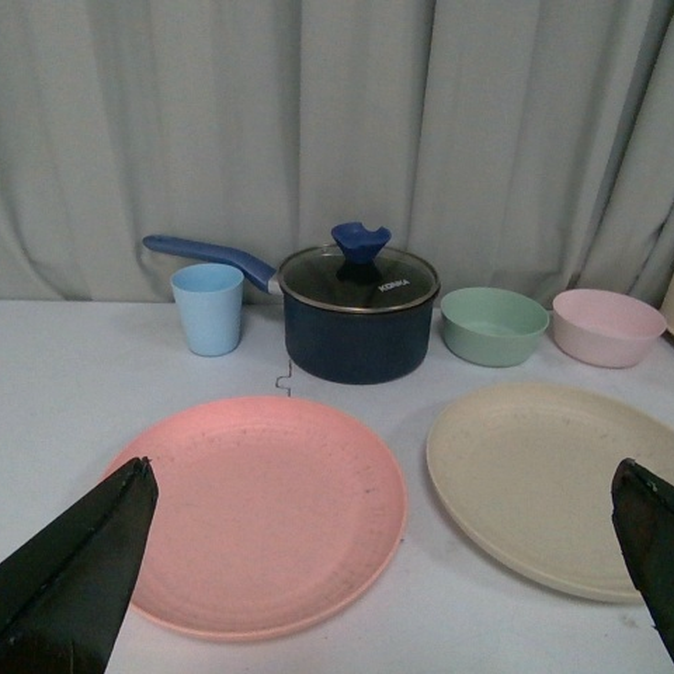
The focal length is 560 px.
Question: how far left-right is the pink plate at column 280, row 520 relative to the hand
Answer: 3.9 cm left.

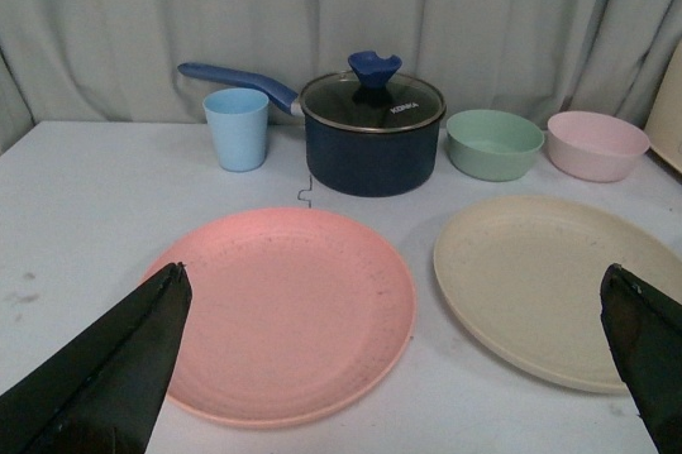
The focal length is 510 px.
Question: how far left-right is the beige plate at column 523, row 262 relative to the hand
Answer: 16.6 cm right.

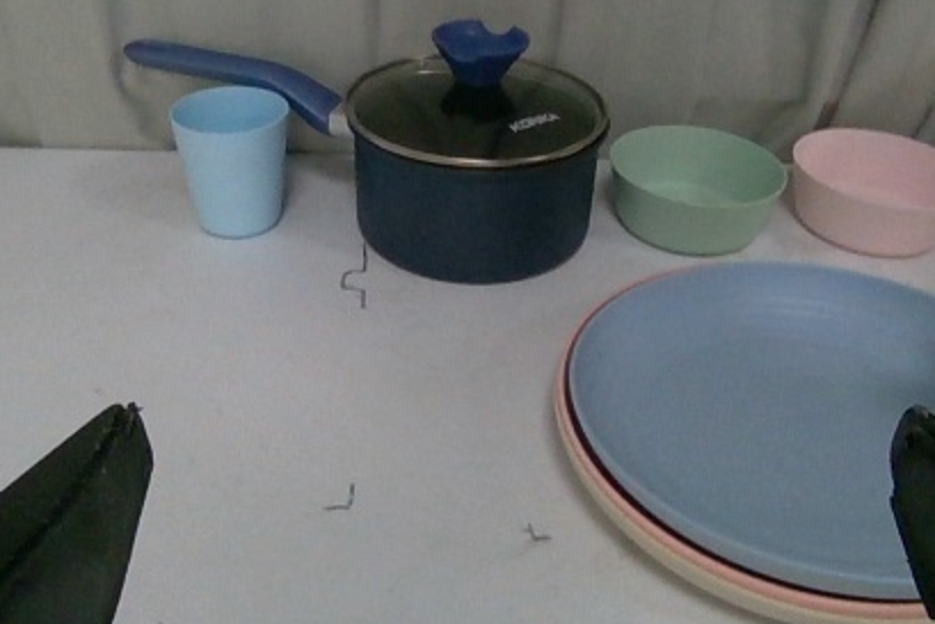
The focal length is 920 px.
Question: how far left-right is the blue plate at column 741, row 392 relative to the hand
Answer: 16.1 cm right.

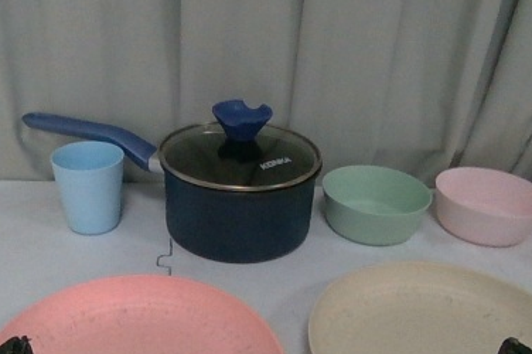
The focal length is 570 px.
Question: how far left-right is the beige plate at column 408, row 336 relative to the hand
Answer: 16.6 cm right.

